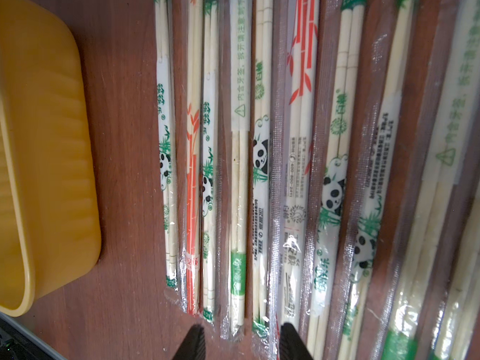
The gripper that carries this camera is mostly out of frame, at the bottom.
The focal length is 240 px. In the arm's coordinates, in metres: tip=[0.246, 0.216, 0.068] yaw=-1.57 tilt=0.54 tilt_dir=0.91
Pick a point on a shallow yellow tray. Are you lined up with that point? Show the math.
Shallow yellow tray: at (11, 153)
Going straight down, the gripper lands at: (287, 284)
Offset right in the image: about -0.166 m
Offset up in the image: about 0.072 m
Image right, in the arm's axes = (cos(yaw), sin(yaw)) = (cos(-1.57), sin(-1.57)) = (0.001, -1.000)
Image up, in the arm's axes = (-sin(yaw), cos(yaw)) = (1.000, 0.001)
Move = offset right * image right + offset up * image up = -0.166 * (0.001, -1.000) + 0.072 * (1.000, 0.001) = (0.072, 0.166) m
Goal = tip + move = (0.246, 0.216) + (0.072, 0.166) = (0.318, 0.382) m
Length of the move = sqrt(0.072^2 + 0.166^2) = 0.181 m
Lined up (within 0.02 m)? 0.181 >= 0.02, so no
